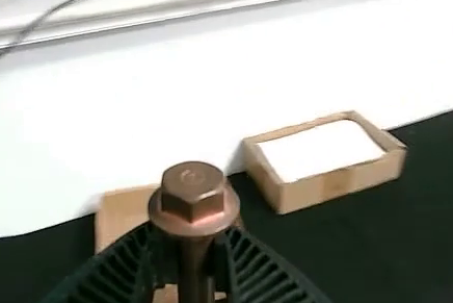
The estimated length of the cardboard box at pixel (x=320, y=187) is 189 mm.
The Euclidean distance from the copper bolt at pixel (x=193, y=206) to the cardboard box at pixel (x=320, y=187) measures 480 mm.
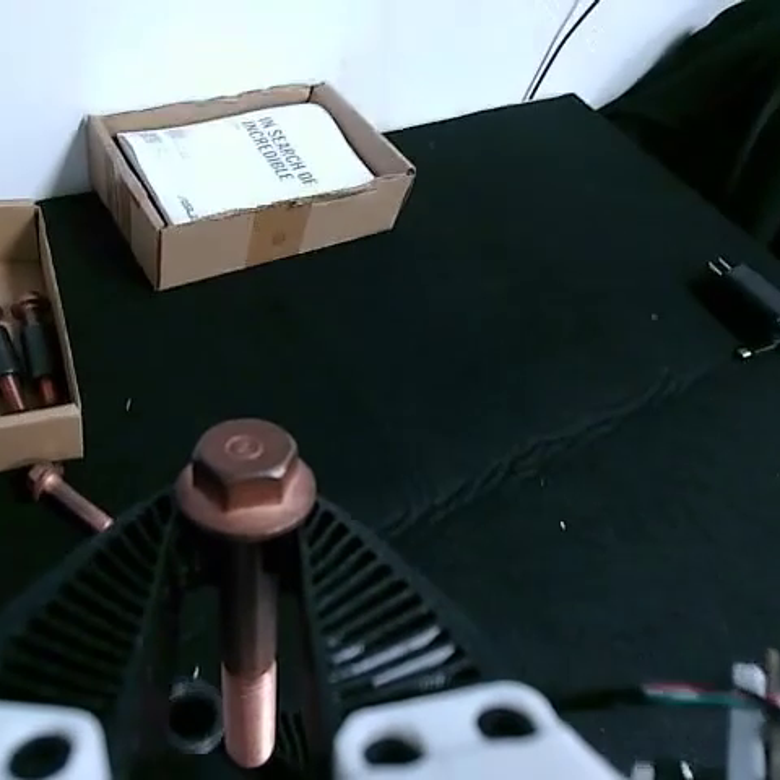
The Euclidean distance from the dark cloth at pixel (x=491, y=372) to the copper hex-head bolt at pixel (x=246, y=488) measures 367 mm.
